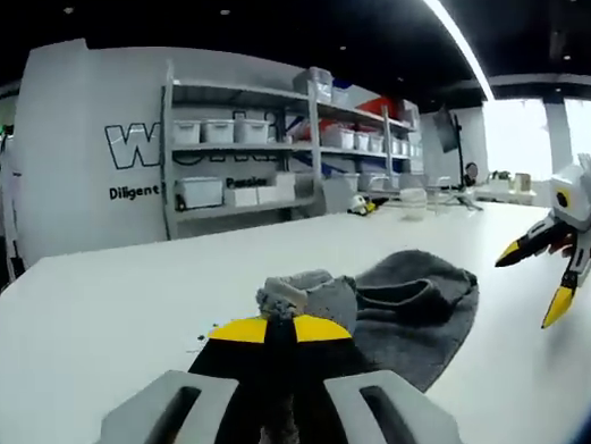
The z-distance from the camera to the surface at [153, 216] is 213.5 centimeters.
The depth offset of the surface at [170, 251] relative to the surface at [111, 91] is -99.3 centimeters.
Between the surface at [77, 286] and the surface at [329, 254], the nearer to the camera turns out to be the surface at [77, 286].
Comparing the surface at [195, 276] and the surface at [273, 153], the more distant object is the surface at [273, 153].
